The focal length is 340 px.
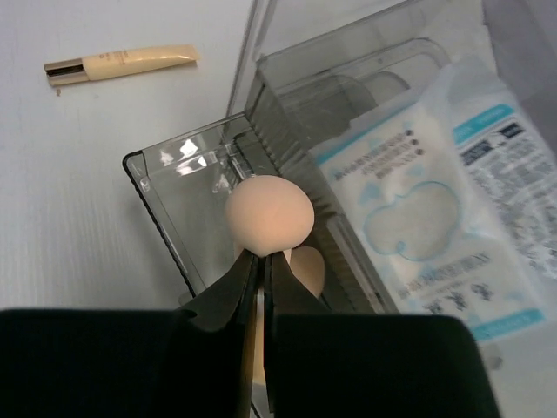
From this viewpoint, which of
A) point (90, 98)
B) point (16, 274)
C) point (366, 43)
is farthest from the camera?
point (90, 98)

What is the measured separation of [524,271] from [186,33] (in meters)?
0.330

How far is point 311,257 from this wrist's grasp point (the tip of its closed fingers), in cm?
8.5

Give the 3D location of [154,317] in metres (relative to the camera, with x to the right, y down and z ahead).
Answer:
(-0.012, 0.010, 0.033)

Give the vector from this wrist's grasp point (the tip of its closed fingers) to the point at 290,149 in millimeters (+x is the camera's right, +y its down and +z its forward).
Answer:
(12, -51, 34)

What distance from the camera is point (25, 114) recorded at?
0.911 ft

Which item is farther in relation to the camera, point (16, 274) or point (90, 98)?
point (90, 98)

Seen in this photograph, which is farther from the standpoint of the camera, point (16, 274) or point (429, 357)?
point (16, 274)

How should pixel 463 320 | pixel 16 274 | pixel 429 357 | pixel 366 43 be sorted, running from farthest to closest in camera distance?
pixel 16 274 > pixel 366 43 > pixel 463 320 > pixel 429 357

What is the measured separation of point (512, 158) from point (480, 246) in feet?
0.228

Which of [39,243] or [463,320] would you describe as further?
[39,243]

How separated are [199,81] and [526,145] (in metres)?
0.266

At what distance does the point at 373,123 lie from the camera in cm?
17.5

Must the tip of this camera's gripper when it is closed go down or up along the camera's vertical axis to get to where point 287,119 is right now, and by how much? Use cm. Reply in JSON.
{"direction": "up", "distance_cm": 6.4}

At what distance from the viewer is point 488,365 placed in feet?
0.589

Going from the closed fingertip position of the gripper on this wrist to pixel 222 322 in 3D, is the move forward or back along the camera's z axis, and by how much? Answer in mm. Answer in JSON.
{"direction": "back", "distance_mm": 80}

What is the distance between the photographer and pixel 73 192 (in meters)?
0.279

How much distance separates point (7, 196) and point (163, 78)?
161 mm

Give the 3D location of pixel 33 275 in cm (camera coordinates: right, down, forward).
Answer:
(-19.1, 4.8, 26.3)

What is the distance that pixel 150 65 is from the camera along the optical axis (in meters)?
0.301

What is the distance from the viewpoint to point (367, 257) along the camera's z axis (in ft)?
0.529

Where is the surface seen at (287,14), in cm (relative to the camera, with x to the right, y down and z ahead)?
(0.9, -20.9, 35.5)

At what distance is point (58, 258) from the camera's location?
26.9 cm

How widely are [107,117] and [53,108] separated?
0.042 meters

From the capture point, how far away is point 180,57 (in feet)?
1.003

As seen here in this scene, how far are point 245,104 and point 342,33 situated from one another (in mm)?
66

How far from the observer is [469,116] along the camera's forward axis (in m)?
0.206
